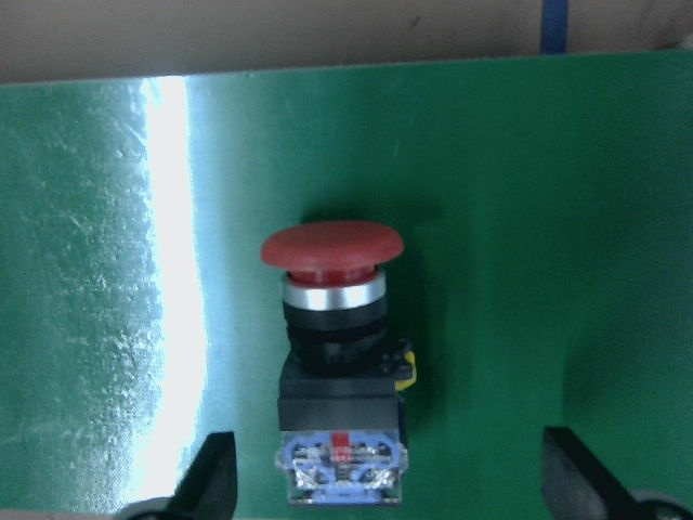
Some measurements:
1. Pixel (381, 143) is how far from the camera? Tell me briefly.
From the viewpoint of this photo, pixel (381, 143) is 14.8 cm away.
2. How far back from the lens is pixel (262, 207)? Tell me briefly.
From the viewpoint of this photo, pixel (262, 207) is 15.6 cm away.
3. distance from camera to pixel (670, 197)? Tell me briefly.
Pixel (670, 197) sits 14.4 cm from the camera.
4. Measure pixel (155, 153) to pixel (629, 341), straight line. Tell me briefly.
The distance from pixel (155, 153) to pixel (629, 341) is 15.7 cm.
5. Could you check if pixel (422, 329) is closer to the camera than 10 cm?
Nope.
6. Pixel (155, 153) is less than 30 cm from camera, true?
Yep.
